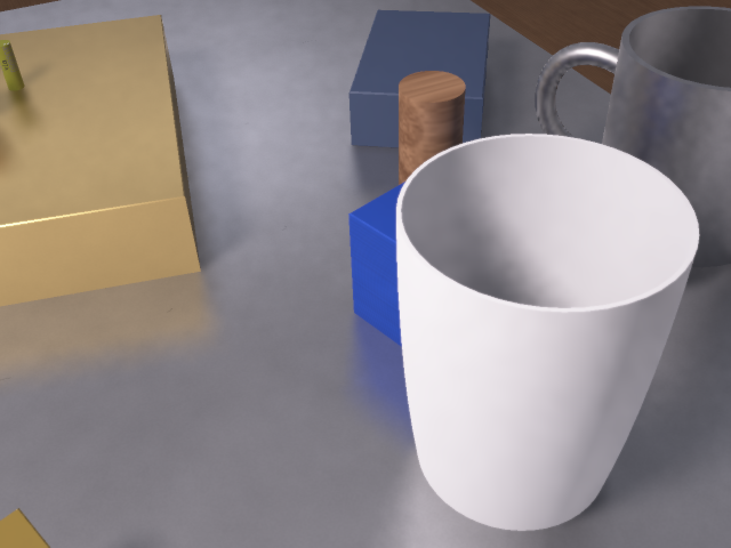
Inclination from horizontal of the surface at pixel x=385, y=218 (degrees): 0 degrees
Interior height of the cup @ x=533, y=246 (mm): 97mm
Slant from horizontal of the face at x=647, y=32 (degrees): 90 degrees
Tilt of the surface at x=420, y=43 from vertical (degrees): 90 degrees
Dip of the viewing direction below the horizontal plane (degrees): 41 degrees
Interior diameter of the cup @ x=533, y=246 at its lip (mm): 79mm
